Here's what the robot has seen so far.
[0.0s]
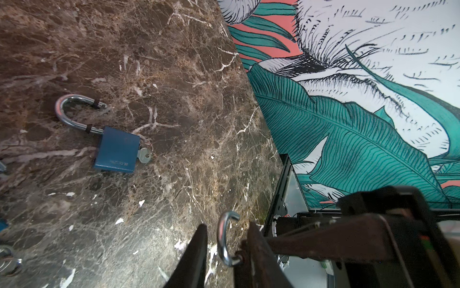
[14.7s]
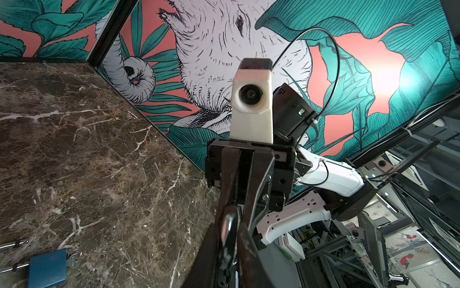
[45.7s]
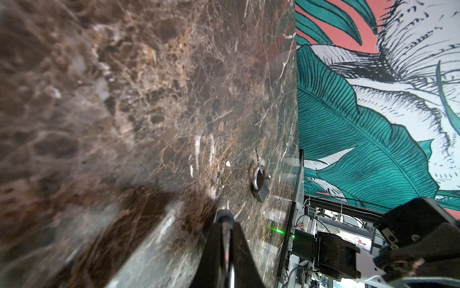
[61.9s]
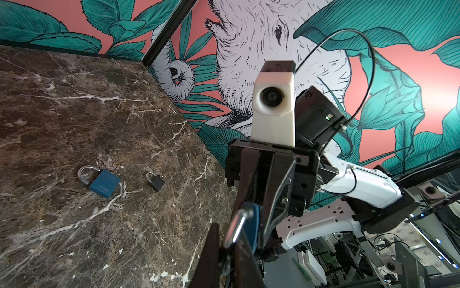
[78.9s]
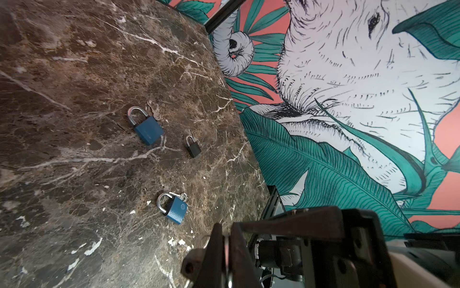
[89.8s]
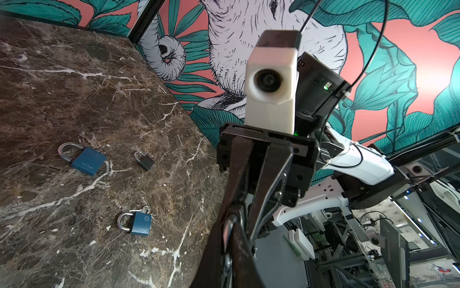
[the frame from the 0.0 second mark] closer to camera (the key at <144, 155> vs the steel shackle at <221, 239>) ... the steel shackle
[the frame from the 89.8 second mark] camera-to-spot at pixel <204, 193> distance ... 20.7 in
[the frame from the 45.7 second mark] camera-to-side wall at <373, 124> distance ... 18.6 in
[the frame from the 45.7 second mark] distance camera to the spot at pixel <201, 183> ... 4.9 in
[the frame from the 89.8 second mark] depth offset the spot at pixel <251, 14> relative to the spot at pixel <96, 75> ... 5.3 in
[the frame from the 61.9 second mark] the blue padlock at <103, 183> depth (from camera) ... 12.5 in
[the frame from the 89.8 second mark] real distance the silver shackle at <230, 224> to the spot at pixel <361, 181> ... 16.3 in
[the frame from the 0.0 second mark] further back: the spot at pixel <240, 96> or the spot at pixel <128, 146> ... the spot at pixel <240, 96>
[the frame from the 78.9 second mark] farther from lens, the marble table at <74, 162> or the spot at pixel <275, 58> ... the spot at pixel <275, 58>
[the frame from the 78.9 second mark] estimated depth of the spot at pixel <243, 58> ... 26.9 in
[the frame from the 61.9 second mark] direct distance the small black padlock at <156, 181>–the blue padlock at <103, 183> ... 4.7 in
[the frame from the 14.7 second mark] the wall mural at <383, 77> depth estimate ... 22.5 in
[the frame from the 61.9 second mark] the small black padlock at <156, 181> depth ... 16.4 in
